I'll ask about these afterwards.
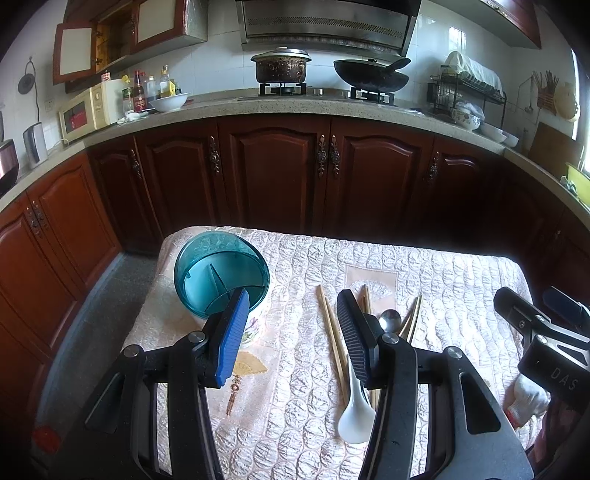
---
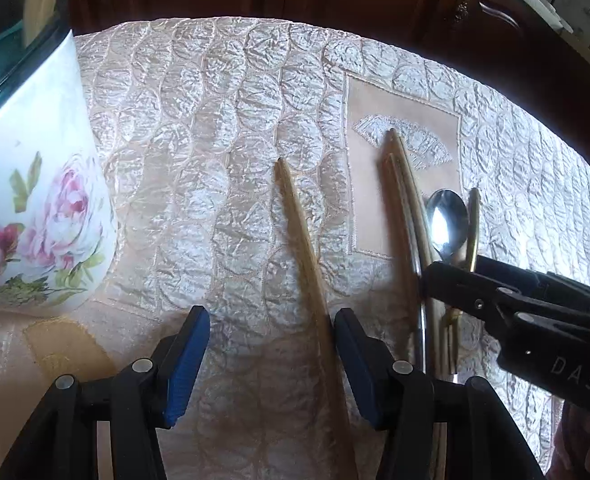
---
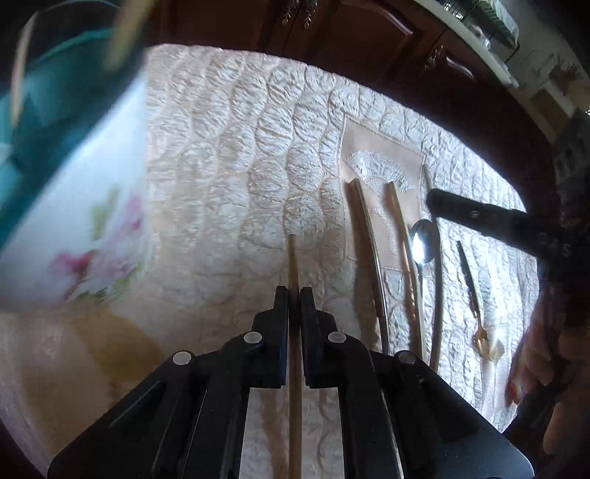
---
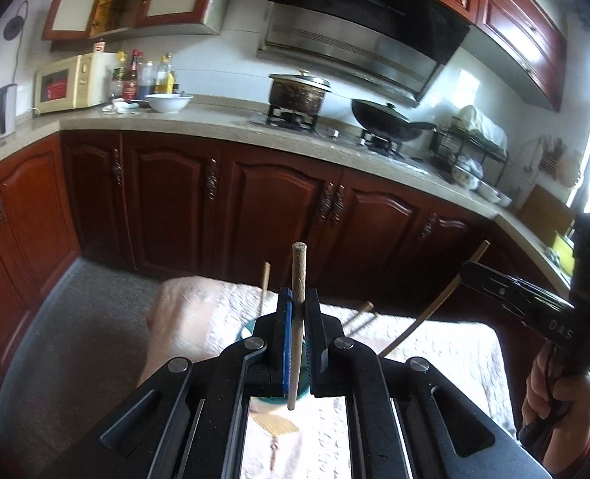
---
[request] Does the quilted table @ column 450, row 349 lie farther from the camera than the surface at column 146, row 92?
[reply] No
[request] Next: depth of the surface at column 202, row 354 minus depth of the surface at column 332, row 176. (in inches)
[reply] Around -16.3 inches
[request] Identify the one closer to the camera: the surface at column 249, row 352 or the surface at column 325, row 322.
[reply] The surface at column 249, row 352
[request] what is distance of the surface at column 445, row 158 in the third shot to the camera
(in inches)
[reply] Around 8.3 inches
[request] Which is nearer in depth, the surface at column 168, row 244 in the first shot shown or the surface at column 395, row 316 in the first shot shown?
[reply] The surface at column 395, row 316 in the first shot shown
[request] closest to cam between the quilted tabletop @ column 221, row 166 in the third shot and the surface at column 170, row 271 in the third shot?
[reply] The surface at column 170, row 271 in the third shot
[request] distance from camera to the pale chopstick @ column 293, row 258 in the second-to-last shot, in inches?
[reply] Around 5.9 inches
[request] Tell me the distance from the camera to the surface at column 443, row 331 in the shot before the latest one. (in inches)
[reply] Around 6.5 inches
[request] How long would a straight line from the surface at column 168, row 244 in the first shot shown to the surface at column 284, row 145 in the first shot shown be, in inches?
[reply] Around 20.2 inches
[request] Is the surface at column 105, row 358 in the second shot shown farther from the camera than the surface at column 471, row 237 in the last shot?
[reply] No
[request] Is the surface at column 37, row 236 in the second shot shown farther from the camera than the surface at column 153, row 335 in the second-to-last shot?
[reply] No
